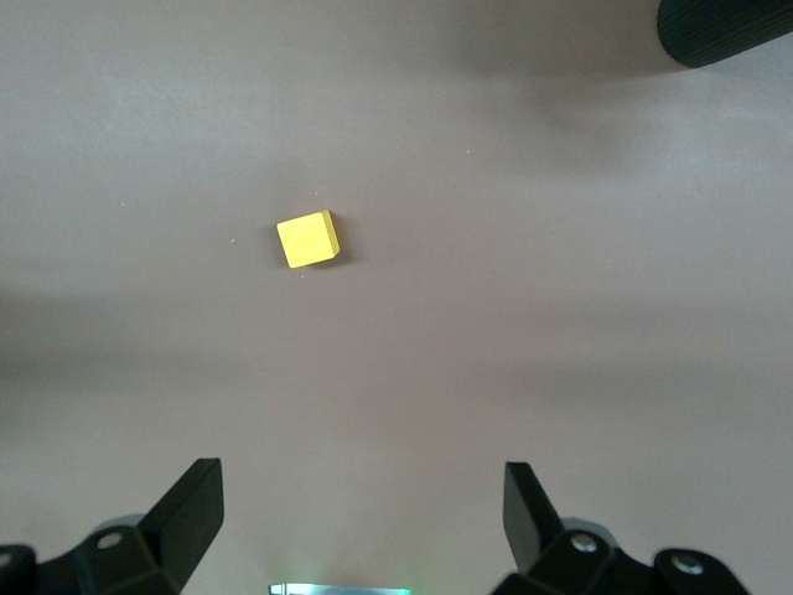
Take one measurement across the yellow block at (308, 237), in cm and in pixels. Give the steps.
True size ≈ 5.1 cm
Edge pixels: (302, 215), (315, 263)
Apparent size = sqrt((315 - 302)^2 + (263 - 215)^2) = 50 px
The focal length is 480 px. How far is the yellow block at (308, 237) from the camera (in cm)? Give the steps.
Depth = focal length * true size / apparent size = 480 * 5.1 / 50 = 49.0 cm
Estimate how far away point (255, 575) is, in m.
0.659
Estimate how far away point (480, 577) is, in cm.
65.0
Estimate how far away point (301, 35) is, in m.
0.498
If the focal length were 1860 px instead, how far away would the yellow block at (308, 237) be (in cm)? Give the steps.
Depth = focal length * true size / apparent size = 1860 * 5.1 / 50 = 189.7 cm
